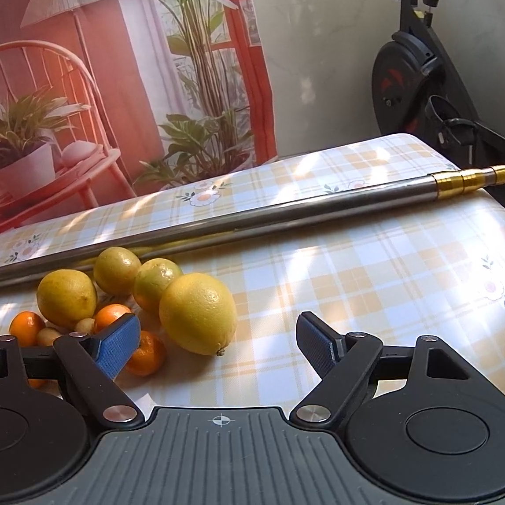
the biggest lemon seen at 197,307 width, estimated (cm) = 6
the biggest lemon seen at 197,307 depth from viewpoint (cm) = 22
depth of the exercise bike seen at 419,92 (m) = 0.81
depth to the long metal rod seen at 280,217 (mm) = 314
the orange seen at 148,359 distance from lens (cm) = 23
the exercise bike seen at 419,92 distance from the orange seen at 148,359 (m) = 1.05
